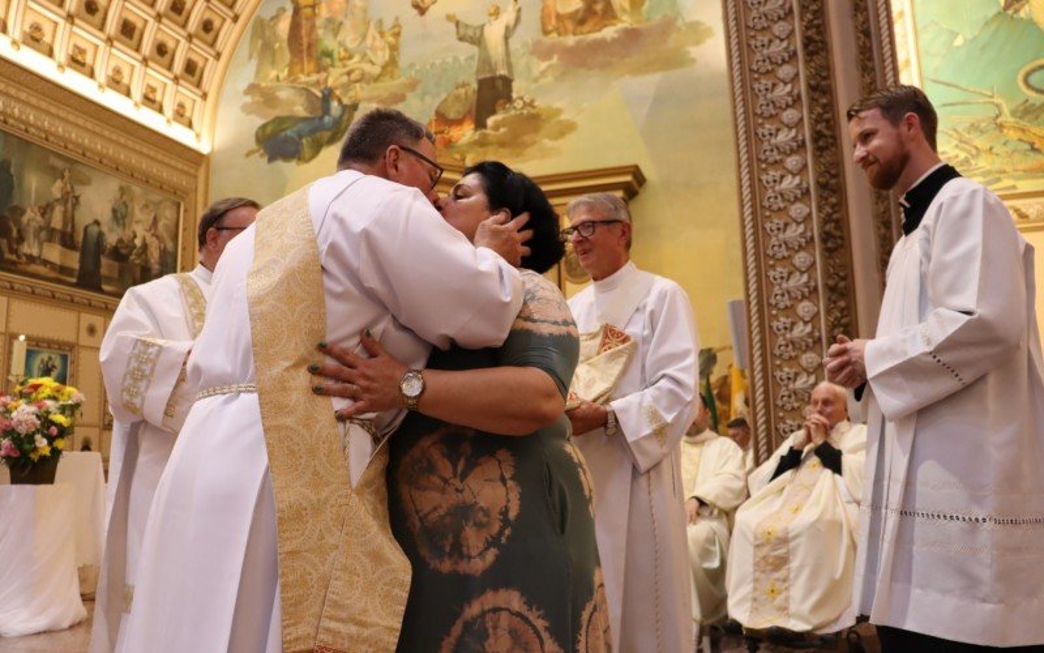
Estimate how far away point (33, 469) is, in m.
6.63
